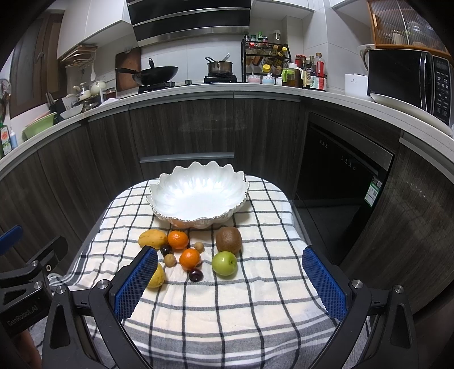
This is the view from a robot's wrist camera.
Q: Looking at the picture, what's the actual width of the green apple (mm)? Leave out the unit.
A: 49
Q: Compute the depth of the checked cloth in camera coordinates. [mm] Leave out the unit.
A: 268
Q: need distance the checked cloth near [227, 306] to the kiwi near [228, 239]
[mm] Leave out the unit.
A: 136
